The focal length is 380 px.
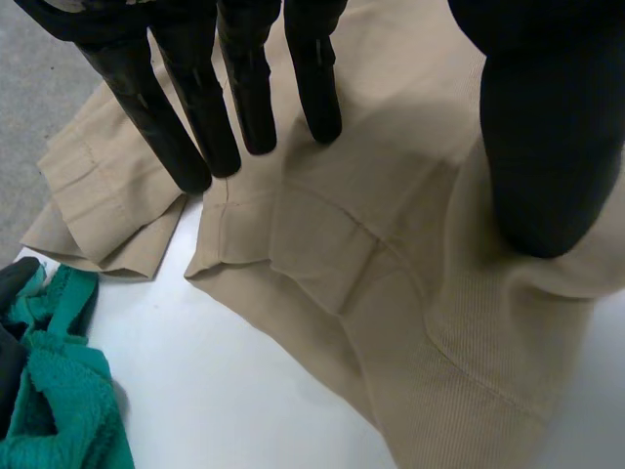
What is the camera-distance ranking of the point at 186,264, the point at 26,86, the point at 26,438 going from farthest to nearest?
the point at 26,86 > the point at 186,264 > the point at 26,438

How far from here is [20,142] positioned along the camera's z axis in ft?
1.57

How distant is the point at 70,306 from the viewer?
10.17 inches

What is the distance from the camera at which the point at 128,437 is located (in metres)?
0.19

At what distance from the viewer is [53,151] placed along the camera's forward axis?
25.3cm

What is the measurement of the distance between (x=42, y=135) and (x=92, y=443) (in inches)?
18.25

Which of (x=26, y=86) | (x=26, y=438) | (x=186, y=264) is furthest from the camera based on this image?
(x=26, y=86)

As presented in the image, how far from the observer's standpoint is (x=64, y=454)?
0.534 ft

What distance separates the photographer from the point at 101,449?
178mm

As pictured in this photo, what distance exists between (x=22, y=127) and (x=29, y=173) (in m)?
0.06

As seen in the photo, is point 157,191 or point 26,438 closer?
point 26,438

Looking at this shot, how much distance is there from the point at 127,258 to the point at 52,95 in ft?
1.26

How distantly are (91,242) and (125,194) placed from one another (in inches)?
1.41

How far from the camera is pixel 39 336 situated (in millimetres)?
234

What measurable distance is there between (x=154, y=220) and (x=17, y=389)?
0.389 ft

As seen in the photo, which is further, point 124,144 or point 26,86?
point 26,86

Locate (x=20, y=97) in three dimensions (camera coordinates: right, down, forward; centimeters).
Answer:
(-36.2, -17.4, 47.1)

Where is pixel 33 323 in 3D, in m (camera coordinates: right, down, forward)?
(-0.183, 0.056, 0.248)

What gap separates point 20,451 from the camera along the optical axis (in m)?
0.16

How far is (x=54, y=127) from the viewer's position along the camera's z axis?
499mm

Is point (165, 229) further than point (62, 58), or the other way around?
point (62, 58)

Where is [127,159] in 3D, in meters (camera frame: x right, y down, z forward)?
(-0.119, -0.050, 0.243)

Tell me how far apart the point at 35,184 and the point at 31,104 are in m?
0.10
